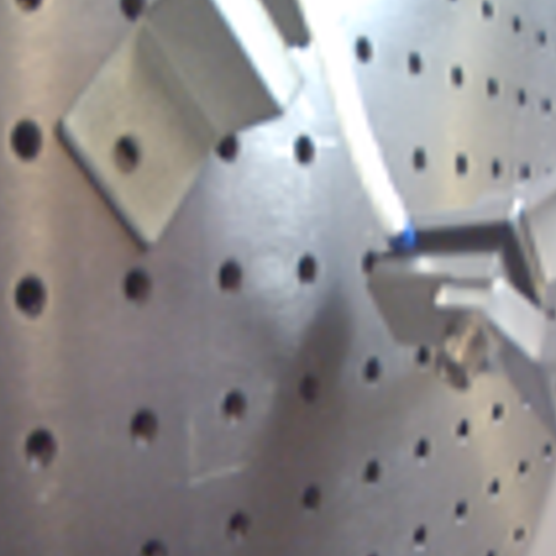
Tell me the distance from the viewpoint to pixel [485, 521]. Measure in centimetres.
From where the picture was taken, pixel [485, 521] is about 21.3 centimetres away.
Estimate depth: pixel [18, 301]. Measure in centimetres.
Looking through the camera, pixel [18, 301] is about 11.8 centimetres away.
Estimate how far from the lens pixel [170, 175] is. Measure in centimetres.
The estimated depth of pixel [170, 175] from the camera is 12.4 centimetres.
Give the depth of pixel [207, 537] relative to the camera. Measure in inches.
In this image, the depth of pixel [207, 537] is roughly 5.3 inches.
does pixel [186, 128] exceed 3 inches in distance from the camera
yes
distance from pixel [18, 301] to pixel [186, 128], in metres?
Pixel [186, 128] lies at a distance from pixel [18, 301] of about 0.050 metres.
